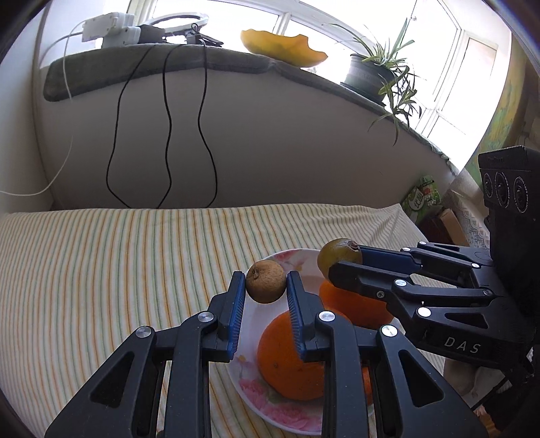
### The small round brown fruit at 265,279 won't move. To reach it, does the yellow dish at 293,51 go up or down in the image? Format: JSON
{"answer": "down"}

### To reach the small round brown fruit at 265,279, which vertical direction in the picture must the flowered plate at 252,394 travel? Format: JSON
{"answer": "up"}

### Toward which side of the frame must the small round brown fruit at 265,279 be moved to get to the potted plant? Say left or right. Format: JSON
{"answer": "right"}

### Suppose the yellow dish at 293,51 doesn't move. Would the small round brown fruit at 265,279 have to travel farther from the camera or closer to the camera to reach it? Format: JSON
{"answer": "farther"}

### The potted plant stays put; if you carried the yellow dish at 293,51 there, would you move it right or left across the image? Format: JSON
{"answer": "right"}

